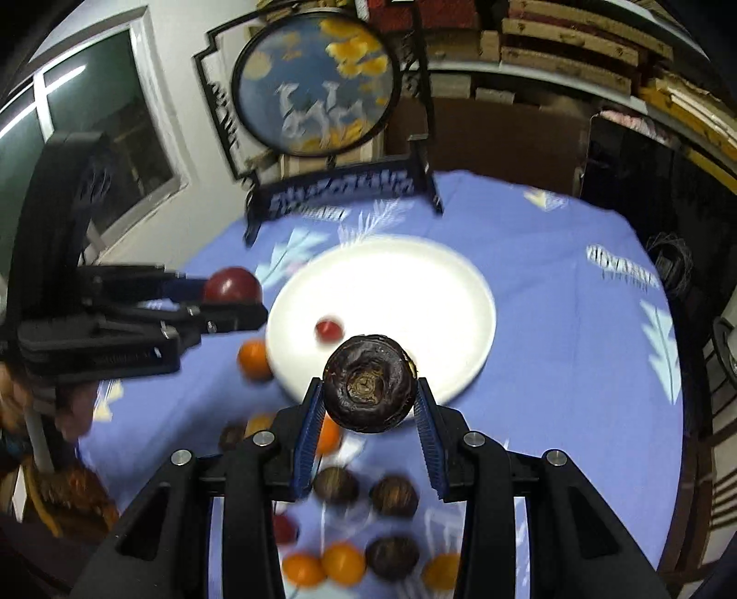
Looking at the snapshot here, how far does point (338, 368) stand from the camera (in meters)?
0.116

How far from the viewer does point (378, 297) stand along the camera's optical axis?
35.7cm

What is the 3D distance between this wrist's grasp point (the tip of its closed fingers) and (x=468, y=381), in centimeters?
13.8

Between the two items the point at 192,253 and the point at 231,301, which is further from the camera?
the point at 192,253

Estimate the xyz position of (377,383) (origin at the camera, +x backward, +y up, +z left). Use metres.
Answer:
(-0.114, -0.028, -0.003)

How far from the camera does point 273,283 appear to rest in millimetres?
420

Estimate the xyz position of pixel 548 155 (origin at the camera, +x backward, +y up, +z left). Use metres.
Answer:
(-0.810, 0.608, -0.687)

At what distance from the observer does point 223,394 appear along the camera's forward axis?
0.978 feet

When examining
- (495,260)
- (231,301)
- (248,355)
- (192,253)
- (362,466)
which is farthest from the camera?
(192,253)

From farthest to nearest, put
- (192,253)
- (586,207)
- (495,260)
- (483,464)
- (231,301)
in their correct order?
(192,253), (586,207), (495,260), (231,301), (483,464)

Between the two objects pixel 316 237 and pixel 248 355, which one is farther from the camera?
pixel 316 237

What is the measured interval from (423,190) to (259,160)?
122.3cm

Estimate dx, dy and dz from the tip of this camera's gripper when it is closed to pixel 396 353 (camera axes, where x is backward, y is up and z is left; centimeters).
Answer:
(1.2, 2.0, -1.0)

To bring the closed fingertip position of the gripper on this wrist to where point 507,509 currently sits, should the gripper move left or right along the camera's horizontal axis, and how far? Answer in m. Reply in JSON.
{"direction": "right", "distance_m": 0.030}

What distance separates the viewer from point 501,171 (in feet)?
3.145

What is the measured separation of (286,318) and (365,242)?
15.2 centimetres

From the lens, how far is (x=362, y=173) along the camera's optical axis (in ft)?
1.647

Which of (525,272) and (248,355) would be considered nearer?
(248,355)

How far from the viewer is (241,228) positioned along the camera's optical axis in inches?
22.60

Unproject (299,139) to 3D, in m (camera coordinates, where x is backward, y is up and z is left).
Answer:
(-0.442, 0.322, 0.131)

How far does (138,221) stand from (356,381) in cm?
143.8

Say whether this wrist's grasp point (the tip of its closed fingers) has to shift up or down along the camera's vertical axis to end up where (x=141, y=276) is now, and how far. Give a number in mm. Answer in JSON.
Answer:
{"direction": "up", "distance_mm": 61}

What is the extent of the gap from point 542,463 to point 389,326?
266 mm

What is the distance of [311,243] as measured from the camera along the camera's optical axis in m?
0.478

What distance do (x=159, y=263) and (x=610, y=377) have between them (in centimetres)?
157.1

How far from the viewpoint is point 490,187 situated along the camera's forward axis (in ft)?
1.772

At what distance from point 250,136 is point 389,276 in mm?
385
